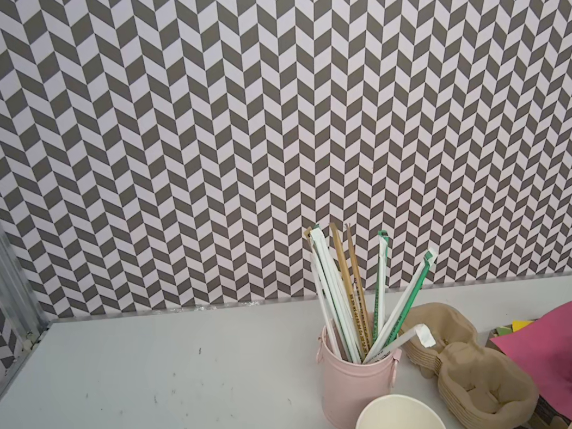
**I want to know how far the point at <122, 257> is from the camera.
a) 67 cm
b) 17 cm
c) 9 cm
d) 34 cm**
a)

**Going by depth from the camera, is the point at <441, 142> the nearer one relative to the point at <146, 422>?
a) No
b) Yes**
a)

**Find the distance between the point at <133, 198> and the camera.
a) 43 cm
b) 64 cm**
b)

